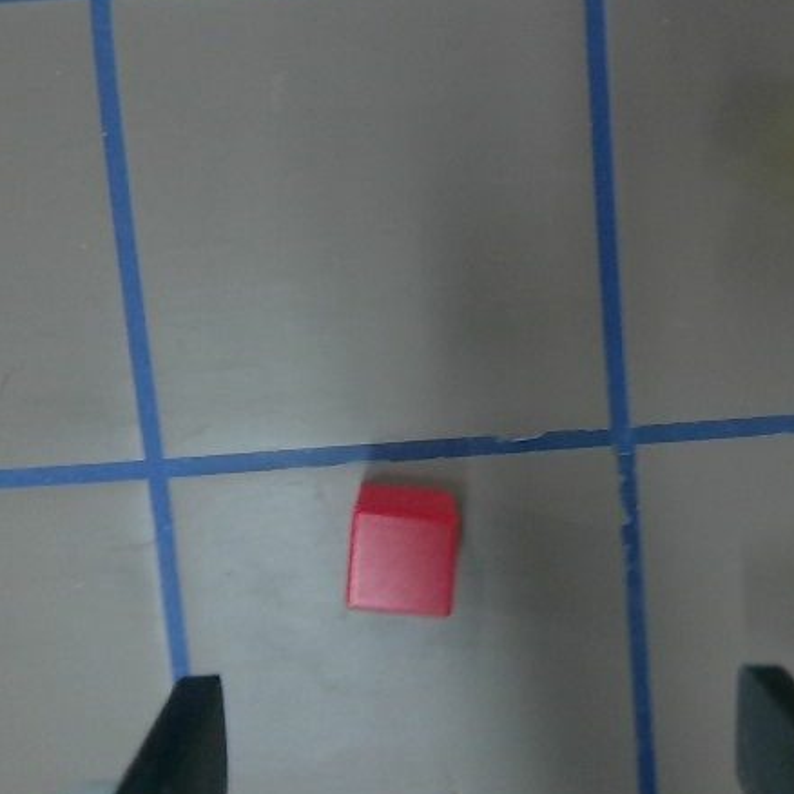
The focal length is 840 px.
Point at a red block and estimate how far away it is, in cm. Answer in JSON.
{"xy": [406, 528], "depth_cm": 38.0}
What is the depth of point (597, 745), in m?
0.445
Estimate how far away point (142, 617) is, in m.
0.435
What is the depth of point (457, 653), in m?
0.440
